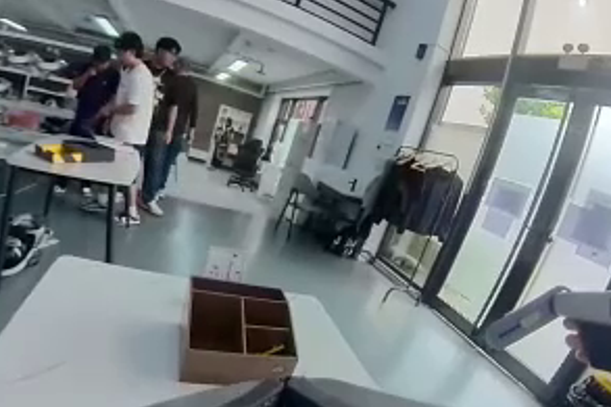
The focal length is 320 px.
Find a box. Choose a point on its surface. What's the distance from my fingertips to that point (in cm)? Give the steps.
Where the fingertips would meet: pixel (298, 372), depth: about 11.0 cm
Box: pixel (236, 330), depth: about 56.9 cm
Ahead = object depth - fingertip depth = 56.9 - 11.0 = 45.9 cm
Right of the fingertips: about -8.2 cm
Down from the fingertips: about 14.0 cm
Straight-line distance = sqrt(ahead^2 + right^2 + down^2) = sqrt(45.9^2 + (-8.2)^2 + 14.0^2) = 48.7 cm
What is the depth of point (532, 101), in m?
2.37
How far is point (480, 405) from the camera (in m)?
1.75
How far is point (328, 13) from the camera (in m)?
3.89
